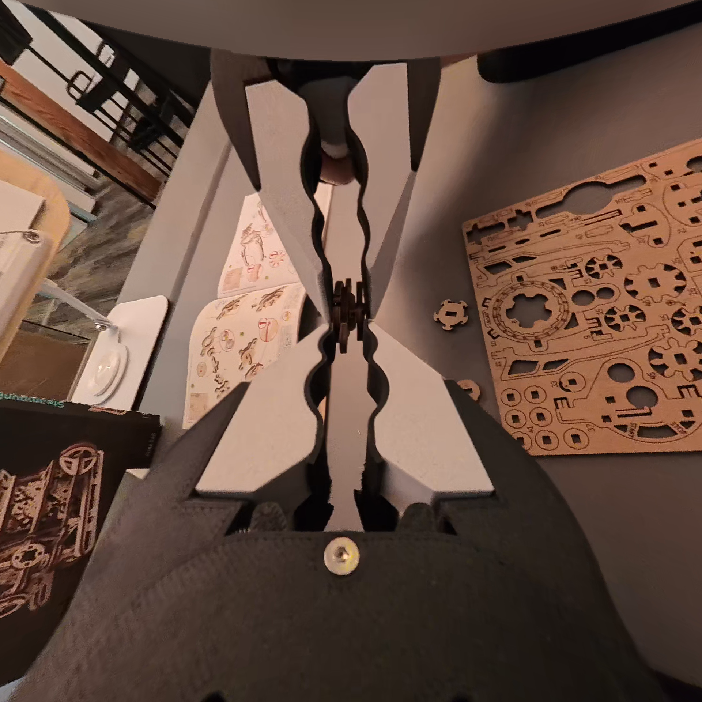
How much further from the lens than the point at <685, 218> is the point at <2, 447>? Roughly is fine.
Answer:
6 cm
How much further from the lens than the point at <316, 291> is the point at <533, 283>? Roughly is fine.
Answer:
5 cm
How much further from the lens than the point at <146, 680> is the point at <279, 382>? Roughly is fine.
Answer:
6 cm
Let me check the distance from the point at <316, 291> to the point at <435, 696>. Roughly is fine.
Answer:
12 cm
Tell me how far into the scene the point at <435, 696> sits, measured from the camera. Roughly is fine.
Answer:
4 cm
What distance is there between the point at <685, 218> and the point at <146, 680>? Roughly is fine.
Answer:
26 cm
